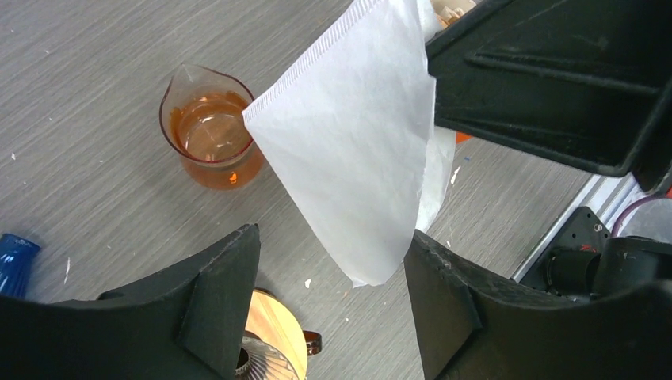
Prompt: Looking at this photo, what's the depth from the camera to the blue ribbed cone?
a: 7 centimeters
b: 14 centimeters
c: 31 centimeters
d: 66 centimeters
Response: c

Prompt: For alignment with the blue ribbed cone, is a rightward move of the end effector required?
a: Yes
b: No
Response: b

